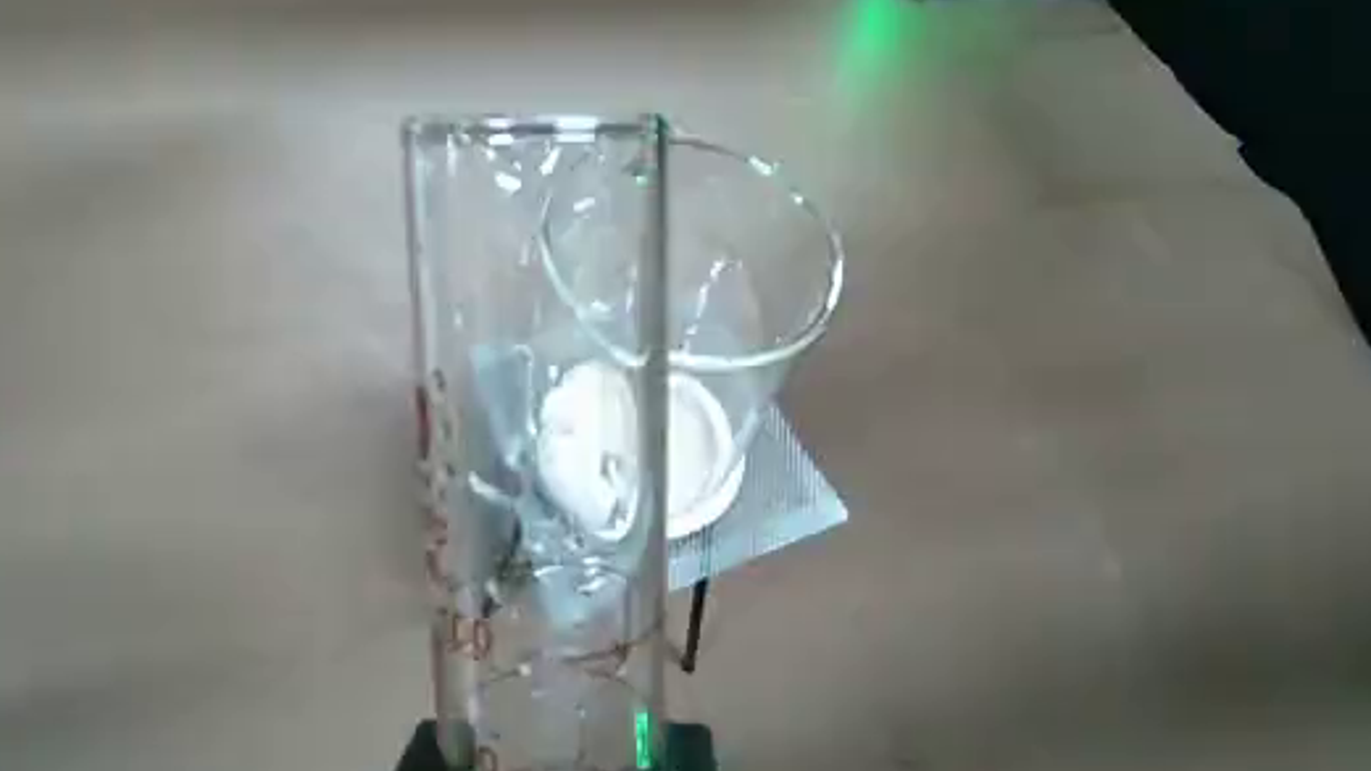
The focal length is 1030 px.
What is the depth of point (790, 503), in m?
0.405
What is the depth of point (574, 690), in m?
0.130
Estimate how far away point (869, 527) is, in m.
0.559
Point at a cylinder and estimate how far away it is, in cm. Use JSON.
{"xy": [538, 211], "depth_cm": 11.4}
